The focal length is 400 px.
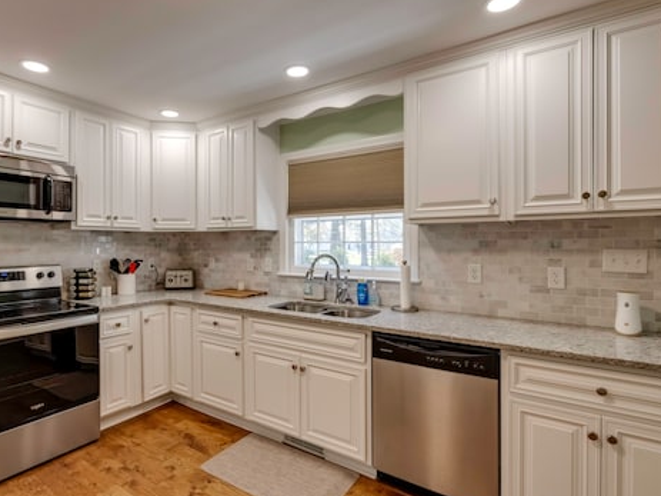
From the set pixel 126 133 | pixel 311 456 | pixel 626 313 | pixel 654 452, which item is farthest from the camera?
pixel 126 133

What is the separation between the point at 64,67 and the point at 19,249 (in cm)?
137

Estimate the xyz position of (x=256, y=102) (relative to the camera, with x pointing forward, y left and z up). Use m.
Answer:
(3.04, 0.59, 1.13)

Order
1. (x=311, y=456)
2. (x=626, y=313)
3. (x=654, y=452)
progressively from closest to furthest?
(x=654, y=452) → (x=626, y=313) → (x=311, y=456)

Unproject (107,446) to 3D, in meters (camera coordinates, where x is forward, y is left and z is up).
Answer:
(2.53, 1.50, -1.33)

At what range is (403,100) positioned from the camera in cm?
268

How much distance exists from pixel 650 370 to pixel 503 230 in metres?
1.00

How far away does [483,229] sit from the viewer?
256 centimetres

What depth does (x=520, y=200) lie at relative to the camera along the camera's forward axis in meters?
2.19

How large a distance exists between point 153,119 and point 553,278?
3.21 metres

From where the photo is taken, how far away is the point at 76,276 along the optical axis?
2963 mm

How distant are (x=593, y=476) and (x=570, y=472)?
0.08 metres

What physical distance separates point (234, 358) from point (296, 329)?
61cm

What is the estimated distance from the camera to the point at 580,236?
233 cm

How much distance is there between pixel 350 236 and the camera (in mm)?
3153

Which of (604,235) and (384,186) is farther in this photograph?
(384,186)

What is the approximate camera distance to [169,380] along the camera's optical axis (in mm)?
3166

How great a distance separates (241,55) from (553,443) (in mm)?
2479

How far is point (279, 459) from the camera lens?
2.51 meters

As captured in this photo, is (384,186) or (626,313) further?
(384,186)

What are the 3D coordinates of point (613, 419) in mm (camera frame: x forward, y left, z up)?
(1782, -1116, -686)

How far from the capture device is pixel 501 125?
222 centimetres

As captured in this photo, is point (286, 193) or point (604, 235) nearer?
point (604, 235)
